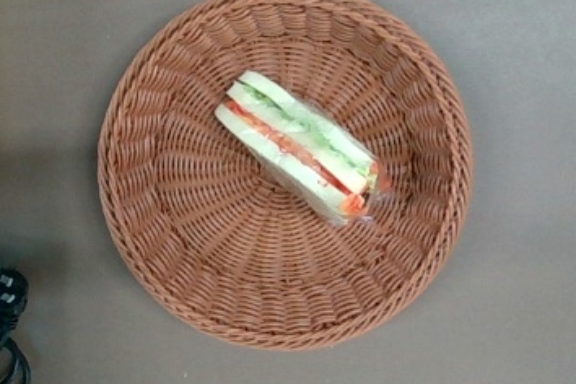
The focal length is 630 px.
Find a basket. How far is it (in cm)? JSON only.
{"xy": [165, 235], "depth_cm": 55.1}
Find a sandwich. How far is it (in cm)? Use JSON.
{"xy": [300, 145], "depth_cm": 44.8}
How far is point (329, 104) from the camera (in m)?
0.516
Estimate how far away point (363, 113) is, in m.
0.521
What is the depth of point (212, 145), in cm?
54.0
